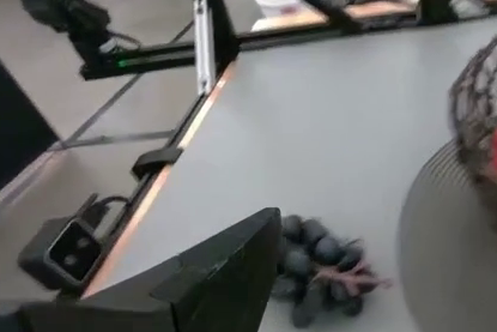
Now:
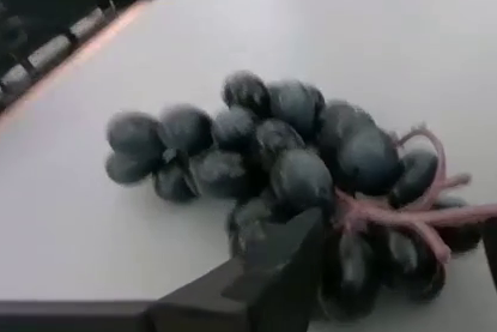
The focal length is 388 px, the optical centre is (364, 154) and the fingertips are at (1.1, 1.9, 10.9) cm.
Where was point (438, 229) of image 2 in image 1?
[358, 283]
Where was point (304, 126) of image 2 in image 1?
[295, 234]
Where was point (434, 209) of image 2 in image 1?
[355, 274]
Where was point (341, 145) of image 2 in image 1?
[315, 244]
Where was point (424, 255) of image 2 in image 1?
[346, 294]
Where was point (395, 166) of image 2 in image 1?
[341, 252]
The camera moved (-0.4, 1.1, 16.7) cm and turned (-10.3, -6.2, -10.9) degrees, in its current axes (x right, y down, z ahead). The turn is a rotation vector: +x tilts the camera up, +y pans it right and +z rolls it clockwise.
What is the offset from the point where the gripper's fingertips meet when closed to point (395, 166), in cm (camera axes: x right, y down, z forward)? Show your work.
Match in image 1: (341, 252)
Lens distortion: small, but the point shifts too little to triangulate reliably
Depth by eye ≈ 11.7 cm
Right of the camera = (x - centre x) × depth / focal length = (395 - 364) × 11.7 / 388 = 0.9 cm
Down from the camera = (y - centre y) × depth / focal length = (166 - 154) × 11.7 / 388 = 0.4 cm
Offset = (right, down, depth) - fingertips = (0.9, 0.4, 11.7) - (1.1, 1.9, 10.9) = (-0.2, -1.5, 0.8) cm
Between the fingers? maybe
